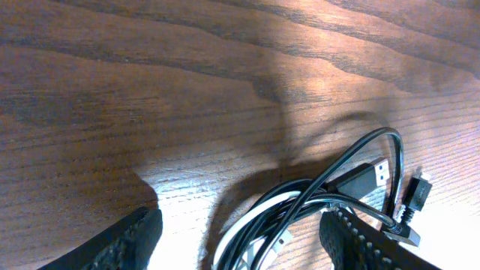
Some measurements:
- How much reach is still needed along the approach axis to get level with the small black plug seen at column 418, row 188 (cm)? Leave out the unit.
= 6.3
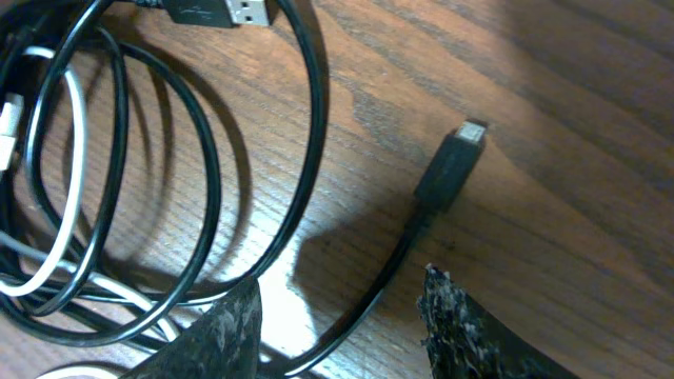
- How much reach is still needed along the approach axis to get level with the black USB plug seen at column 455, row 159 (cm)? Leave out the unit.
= 2.2
